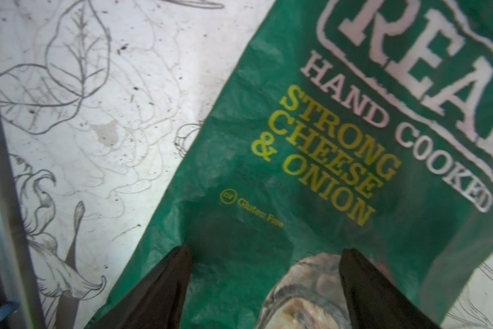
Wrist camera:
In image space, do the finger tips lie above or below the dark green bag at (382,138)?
Below.
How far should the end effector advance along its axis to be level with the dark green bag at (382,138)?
1.2 inches.
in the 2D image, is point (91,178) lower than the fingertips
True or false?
False.
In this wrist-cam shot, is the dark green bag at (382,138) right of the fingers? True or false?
True.
